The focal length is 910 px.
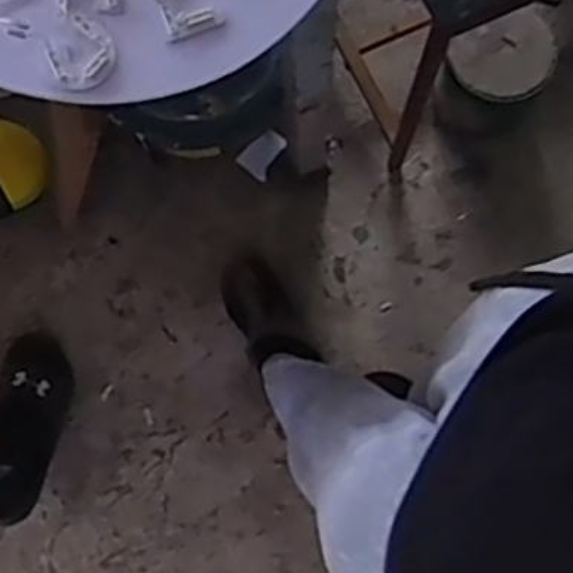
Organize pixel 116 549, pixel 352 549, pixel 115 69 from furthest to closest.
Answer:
1. pixel 116 549
2. pixel 115 69
3. pixel 352 549

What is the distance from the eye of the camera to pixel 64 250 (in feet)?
5.057

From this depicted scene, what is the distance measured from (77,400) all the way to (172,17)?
2.861 feet

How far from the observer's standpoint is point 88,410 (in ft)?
4.900

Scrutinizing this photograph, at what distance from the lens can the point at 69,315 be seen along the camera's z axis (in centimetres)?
152.3

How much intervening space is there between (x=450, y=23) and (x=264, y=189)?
0.623 meters

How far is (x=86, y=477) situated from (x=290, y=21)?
3.079 ft

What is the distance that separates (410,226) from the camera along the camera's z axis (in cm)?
154.7

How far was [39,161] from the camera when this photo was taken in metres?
1.478

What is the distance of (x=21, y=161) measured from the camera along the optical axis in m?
1.416

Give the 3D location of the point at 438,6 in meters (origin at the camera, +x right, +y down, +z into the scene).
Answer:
(0.170, -0.313, 0.990)

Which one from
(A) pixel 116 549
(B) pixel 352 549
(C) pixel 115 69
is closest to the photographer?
(B) pixel 352 549

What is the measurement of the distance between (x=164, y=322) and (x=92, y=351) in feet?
0.403

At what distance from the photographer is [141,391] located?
150.0cm

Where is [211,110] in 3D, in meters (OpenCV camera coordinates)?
(-0.104, -0.244, 1.246)

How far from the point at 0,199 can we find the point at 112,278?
0.242 m

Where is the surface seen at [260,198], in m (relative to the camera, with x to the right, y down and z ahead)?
(-0.044, -0.153, 1.554)

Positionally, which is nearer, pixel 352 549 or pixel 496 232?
pixel 352 549

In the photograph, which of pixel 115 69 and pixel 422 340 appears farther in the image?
pixel 422 340

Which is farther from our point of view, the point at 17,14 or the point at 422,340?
the point at 422,340

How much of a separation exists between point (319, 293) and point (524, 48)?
0.518 meters

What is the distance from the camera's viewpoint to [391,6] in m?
1.619

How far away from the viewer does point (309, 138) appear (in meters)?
1.489
